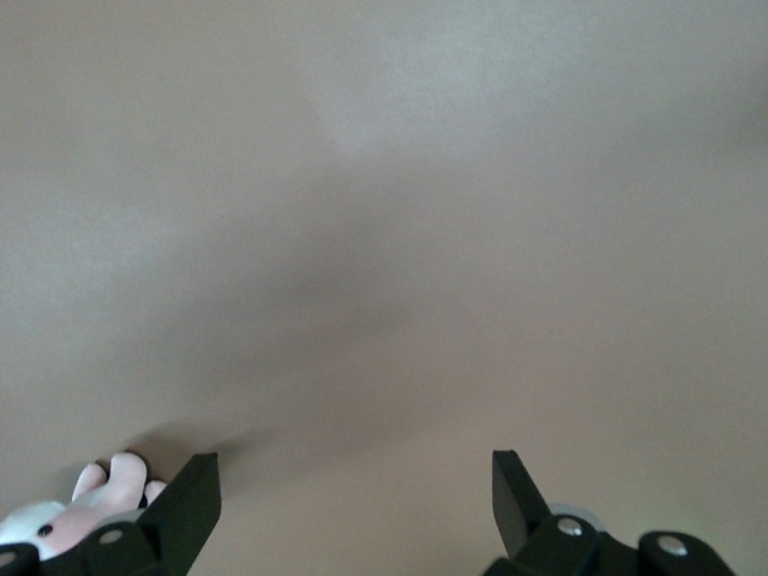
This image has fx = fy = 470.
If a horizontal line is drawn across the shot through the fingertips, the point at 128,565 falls below it.
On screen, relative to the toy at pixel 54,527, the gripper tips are higher.
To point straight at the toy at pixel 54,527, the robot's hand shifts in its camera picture down.
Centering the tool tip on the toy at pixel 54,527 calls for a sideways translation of 12.0 inches to the left.
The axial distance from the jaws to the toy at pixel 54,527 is 10.2 inches.
